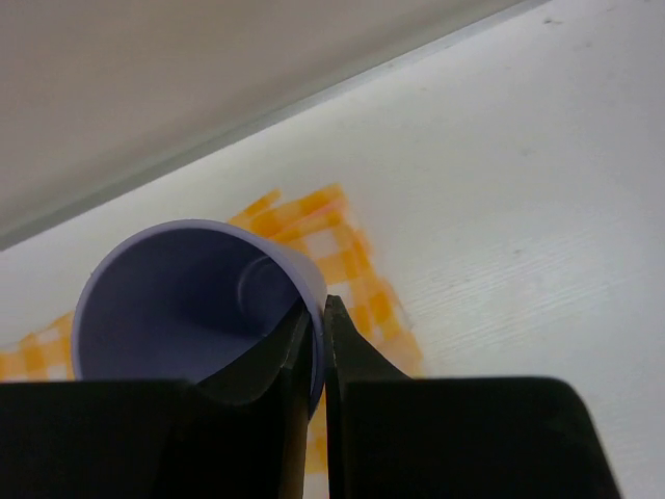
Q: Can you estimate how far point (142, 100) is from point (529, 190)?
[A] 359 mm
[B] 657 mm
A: [A]
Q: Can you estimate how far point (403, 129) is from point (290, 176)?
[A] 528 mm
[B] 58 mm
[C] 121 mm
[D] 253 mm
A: [C]
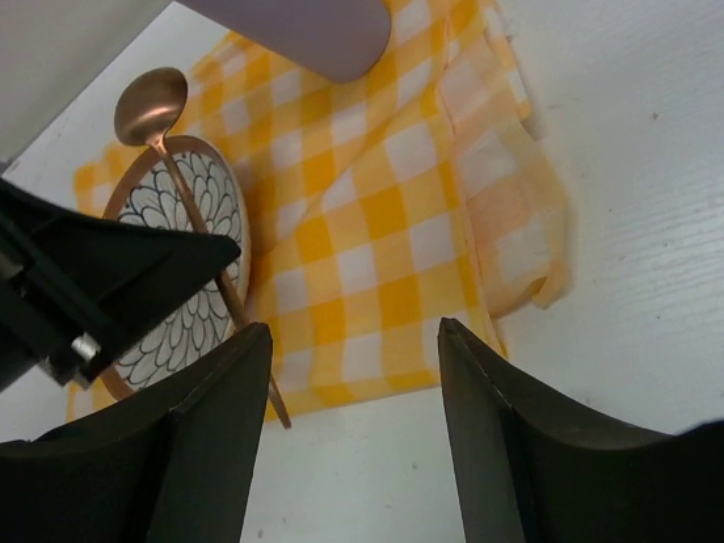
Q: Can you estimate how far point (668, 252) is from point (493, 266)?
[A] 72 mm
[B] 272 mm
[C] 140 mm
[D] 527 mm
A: [A]
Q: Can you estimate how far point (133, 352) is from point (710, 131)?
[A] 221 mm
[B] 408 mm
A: [B]
